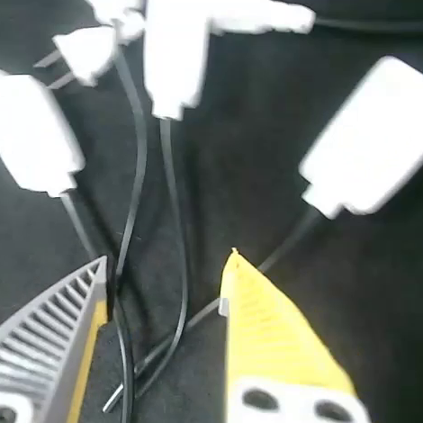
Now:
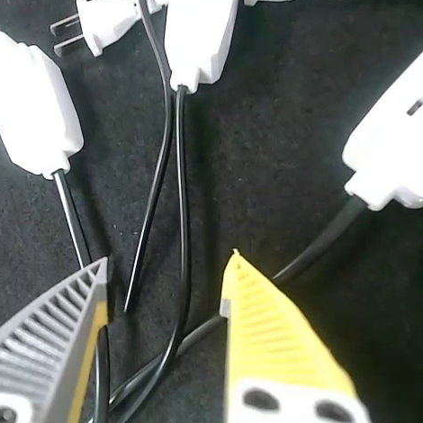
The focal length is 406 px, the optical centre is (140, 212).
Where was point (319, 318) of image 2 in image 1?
[290, 296]
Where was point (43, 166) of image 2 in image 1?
[51, 187]
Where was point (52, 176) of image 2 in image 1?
[60, 195]
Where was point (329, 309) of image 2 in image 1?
[297, 288]
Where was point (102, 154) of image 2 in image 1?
[100, 170]
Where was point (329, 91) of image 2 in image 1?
[289, 114]
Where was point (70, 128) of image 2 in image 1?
[71, 152]
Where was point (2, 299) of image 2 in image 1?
[26, 300]
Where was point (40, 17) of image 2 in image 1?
[21, 39]
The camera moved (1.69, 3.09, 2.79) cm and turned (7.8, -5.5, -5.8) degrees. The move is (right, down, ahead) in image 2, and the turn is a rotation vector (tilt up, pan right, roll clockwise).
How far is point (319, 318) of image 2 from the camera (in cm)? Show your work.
In image 1: (290, 296)
Lens distortion: small
With the camera's turn undone = (290, 296) rotated by (-7.8, 5.5, 5.8) degrees = (330, 379)
Parallax in y = 379 - 318 = 61 px
Pixels from centre = 379 - 212 = 167 px
Depth = (focal length * move down - pixels from centre * move ahead) / parallax = (406 * 3.09 - 167 * 2.79) / 61 = (1254.54 - 465.93) / 61 = 788.61 / 61 = 12.9 cm
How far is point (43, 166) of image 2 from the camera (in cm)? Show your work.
In image 1: (51, 187)
Lens distortion: small
With the camera's turn undone = (51, 187) rotated by (-7.8, 5.5, 5.8) degrees = (91, 235)
Parallax in y = 235 - 166 = 69 px
Pixels from centre = 235 - 212 = 23 px
Depth = (focal length * move down - pixels from centre * move ahead) / parallax = (406 * 3.09 - 23 * 2.79) / 69 = (1254.54 - 64.17) / 69 = 1190.37 / 69 = 17.3 cm
